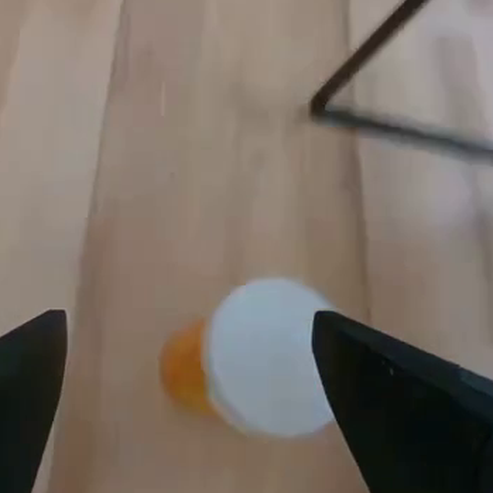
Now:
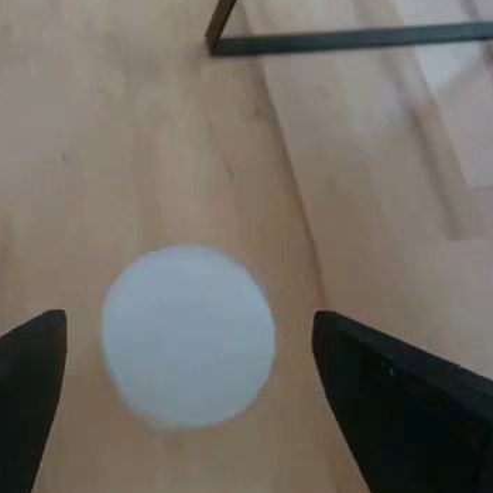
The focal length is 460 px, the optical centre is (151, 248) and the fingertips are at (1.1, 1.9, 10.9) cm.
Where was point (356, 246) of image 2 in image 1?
[409, 325]
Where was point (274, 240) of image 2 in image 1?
[337, 301]
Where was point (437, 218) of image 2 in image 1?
[489, 320]
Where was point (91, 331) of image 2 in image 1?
[165, 343]
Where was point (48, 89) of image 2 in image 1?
[172, 113]
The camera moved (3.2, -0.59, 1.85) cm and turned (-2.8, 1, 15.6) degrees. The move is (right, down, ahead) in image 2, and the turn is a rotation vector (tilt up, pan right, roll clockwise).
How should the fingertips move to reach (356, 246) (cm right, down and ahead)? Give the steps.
Match in image 1: (409, 325)
Lens distortion: small
Corrected for the turn = (409, 325) rotated by (2.8, -1, -15.6) degrees = (406, 232)
Shift in x = 406 - 356 = 50 px
Pixels from centre = 406 - 151 = 255 px
Depth = (focal length * move right - pixels from centre * move ahead) / shift = (460 * 3.2 - 255 * 1.85) / 50 = (1472 - 471.75) / 50 = 1000.25 / 50 = 20.0 cm
Right of the camera = (x - centre x) * depth / focal length = (356 - 151) * 20.0 / 460 = 8.9 cm
Down from the camera = (y - centre y) * depth / focal length = (246 - 248) * 20.0 / 460 = -0.1 cm
From the fingertips = (right, down, depth) - fingertips = (8.9, -0.1, 20.0) - (1.1, 1.9, 10.9) = (7.8, -2.0, 9.1) cm
Would closing now pinch that exact spot? no
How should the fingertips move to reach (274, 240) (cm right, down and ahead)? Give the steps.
Match in image 1: (337, 301)
Lens distortion: small
Corrected for the turn = (337, 301) rotated by (2.8, -1, -15.6) degrees = (332, 228)
Shift in x = 332 - 274 = 58 px
Pixels from centre = 332 - 151 = 181 px
Depth = (focal length * move right - pixels from centre * move ahead) / shift = (460 * 3.2 - 181 * 1.85) / 58 = (1472 - 334.85) / 58 = 1137.15 / 58 = 19.6 cm
Right of the camera = (x - centre x) * depth / focal length = (274 - 151) * 19.6 / 460 = 5.2 cm
Down from the camera = (y - centre y) * depth / focal length = (240 - 248) * 19.6 / 460 = -0.3 cm
From the fingertips = (right, down, depth) - fingertips = (5.2, -0.3, 19.6) - (1.1, 1.9, 10.9) = (4.1, -2.2, 8.7) cm
Would closing now pinch that exact spot? no
